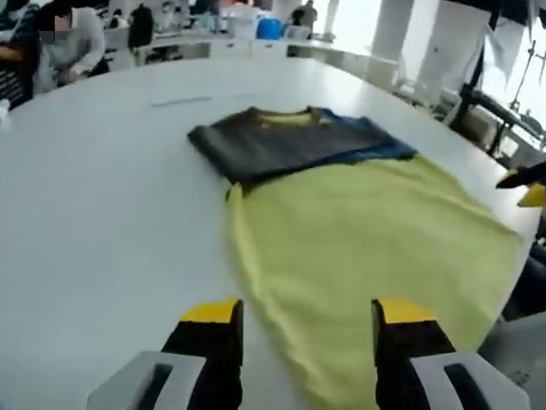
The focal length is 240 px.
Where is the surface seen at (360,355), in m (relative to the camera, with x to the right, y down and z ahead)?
(0.055, 0.101, 0.131)

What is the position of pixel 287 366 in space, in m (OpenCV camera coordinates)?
(0.006, 0.101, 0.129)

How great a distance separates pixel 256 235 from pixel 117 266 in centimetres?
12.4

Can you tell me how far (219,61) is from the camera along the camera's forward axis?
2.682 ft

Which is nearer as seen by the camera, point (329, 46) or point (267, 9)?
point (329, 46)

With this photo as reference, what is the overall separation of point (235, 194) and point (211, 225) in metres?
0.039

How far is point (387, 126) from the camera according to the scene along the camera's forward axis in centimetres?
44.5

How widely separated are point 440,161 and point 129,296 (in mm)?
481

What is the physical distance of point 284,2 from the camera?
433.5 centimetres

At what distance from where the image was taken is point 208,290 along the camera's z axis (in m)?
0.164

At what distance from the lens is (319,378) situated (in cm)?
12.1

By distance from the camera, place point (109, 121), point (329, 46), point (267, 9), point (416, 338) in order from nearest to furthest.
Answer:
point (416, 338)
point (109, 121)
point (329, 46)
point (267, 9)

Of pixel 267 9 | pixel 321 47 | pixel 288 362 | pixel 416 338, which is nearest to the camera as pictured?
pixel 416 338

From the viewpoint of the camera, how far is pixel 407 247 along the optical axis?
204 millimetres

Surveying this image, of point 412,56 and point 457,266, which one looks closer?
point 457,266

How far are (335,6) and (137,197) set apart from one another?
6148 millimetres

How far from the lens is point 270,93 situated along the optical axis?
1.693 feet

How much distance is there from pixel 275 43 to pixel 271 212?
2459 millimetres

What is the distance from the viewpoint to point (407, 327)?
3.05 inches

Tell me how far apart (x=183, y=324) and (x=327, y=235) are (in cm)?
15.1

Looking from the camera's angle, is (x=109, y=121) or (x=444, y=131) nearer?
(x=109, y=121)

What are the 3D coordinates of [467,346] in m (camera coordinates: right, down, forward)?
(0.154, 0.120, 0.125)

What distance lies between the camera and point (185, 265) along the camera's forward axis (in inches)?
6.97
